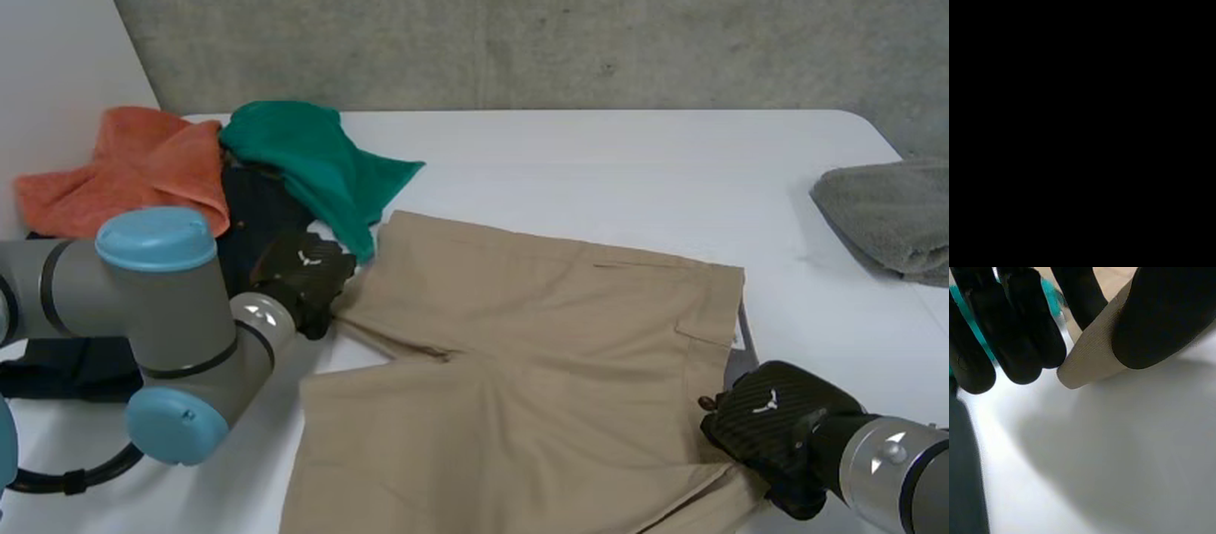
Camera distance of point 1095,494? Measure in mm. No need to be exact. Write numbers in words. One hundred twenty-one millimetres.
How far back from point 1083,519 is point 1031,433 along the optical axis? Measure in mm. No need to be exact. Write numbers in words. Forty-eight millimetres.
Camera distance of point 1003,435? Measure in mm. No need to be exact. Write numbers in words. One hundred eighty millimetres.
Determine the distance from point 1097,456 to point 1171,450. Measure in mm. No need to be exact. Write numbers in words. Thirty-two millimetres.
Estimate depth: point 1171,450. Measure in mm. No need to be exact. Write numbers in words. One hundred fifteen millimetres.
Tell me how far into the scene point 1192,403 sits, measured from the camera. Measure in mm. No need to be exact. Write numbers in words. One hundred twenty-one millimetres.
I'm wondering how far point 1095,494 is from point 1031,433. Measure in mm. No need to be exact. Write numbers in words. Fifty-eight millimetres.
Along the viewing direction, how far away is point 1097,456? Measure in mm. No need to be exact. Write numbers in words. One hundred thirty-one millimetres.
